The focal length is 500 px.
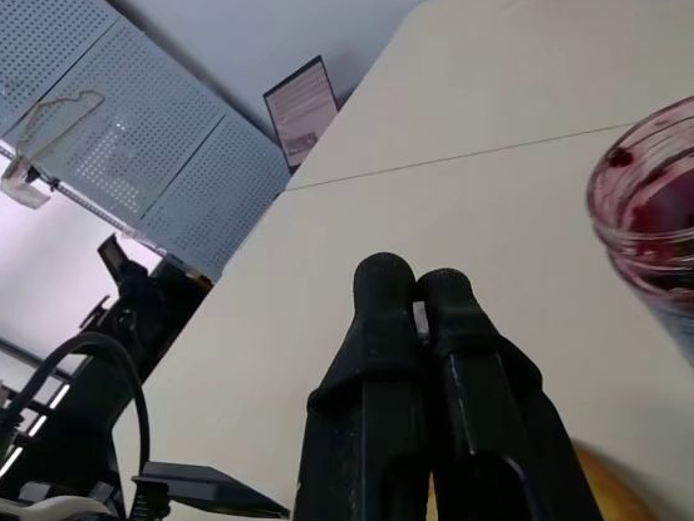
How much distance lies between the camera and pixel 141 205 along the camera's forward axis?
1.430 m

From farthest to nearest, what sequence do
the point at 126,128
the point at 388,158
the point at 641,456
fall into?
1. the point at 126,128
2. the point at 388,158
3. the point at 641,456

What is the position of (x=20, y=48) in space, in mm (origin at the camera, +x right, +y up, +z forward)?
(-823, 536, 1256)

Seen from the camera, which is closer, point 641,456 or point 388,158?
point 641,456

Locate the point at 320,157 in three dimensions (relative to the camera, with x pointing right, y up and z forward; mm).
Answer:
(-36, 144, 690)

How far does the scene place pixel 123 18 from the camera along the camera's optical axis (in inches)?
54.05

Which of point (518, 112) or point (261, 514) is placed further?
point (518, 112)

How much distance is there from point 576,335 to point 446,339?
0.166 m

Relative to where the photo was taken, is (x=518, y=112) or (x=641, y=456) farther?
(x=518, y=112)

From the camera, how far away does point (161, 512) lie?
22.2cm

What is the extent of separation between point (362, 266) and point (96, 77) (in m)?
1.502

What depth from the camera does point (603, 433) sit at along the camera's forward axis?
178mm

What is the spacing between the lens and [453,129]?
42.5cm

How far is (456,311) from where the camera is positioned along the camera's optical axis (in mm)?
80

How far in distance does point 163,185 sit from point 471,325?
59.14 inches

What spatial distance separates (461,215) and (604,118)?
0.104 m

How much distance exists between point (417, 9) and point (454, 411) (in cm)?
86.1

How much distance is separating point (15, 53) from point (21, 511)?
55.50 inches

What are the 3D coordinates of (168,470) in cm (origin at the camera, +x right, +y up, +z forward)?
(-7.8, -9.3, 22.0)

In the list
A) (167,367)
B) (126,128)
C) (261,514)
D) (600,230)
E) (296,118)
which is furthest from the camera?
(126,128)

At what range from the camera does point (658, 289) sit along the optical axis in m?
0.133

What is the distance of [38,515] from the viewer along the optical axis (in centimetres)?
20.2

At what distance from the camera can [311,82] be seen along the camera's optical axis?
1.048 metres
